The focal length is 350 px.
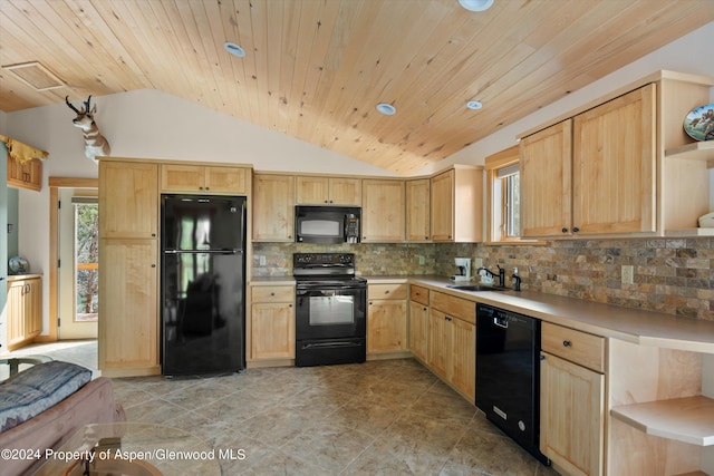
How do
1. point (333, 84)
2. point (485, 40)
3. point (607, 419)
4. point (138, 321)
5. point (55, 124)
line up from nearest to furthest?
point (607, 419)
point (485, 40)
point (333, 84)
point (138, 321)
point (55, 124)

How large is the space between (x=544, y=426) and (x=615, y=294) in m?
0.93

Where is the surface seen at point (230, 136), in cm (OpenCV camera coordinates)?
(-164, -131, 457)

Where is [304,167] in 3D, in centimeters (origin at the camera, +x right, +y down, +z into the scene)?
(-70, -93, 466)

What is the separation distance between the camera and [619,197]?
72.8 inches

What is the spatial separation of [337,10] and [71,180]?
432 cm

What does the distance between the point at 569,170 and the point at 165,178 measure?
351cm

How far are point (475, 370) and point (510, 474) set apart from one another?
76 centimetres

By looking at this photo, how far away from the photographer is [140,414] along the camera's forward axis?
9.04 ft

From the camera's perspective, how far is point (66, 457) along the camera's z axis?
129cm

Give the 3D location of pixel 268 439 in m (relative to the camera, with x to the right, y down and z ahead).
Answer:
(-0.60, 1.37, 2.40)

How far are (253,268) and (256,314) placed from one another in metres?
0.75

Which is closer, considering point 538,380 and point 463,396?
point 538,380

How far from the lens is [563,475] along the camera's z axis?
6.49ft

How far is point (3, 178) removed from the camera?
3.95 meters

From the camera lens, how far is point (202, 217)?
3.52 metres

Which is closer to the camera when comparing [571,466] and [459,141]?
[571,466]

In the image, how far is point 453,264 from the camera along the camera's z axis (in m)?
4.23

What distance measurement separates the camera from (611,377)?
165 cm

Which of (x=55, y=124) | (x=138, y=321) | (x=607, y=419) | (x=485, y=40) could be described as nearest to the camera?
(x=607, y=419)

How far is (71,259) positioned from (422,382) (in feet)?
15.7

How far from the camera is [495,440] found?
2.39 meters

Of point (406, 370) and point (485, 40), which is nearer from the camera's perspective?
point (485, 40)
